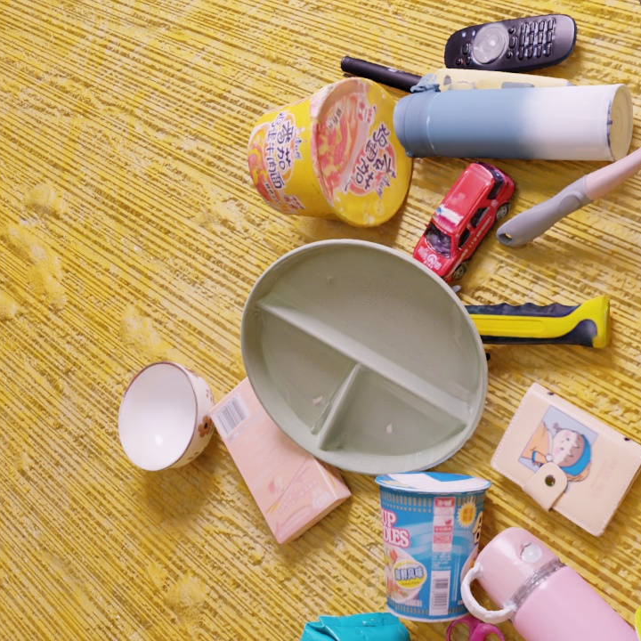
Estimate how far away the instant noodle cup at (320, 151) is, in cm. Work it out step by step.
Opposite edges: (247, 159), (413, 160)
Real span across the line of sight ≈ 16.1 cm
Span in pixels = √((413 − 247)² + (160 − 159)²) = 166 px
Focal length ≈ 820 px
Depth = focal length × real span ÷ span in pixels = 820 × 16.1 ÷ 166 = 79.5 cm
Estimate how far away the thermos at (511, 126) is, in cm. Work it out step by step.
Opposite edges: (392, 122), (632, 122)
Real span across the line of sight ≈ 21.7 cm
Span in pixels = 632 − 392 = 240 px
Depth = focal length × real span ÷ span in pixels = 820 × 21.7 ÷ 240 = 74.1 cm
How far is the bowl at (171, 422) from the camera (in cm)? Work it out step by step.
Opposite edges: (163, 361), (163, 470)
Real span across the line of sight ≈ 11.6 cm
Span in pixels = 470 − 361 = 109 px
Depth = focal length × real span ÷ span in pixels = 820 × 11.6 ÷ 109 = 87.3 cm
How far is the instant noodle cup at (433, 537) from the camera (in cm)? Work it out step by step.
Opposite edges: (432, 471), (432, 622)
Real span across the line of sight ≈ 12.6 cm
Span in pixels = 622 − 471 = 151 px
Depth = focal length × real span ÷ span in pixels = 820 × 12.6 ÷ 151 = 68.4 cm
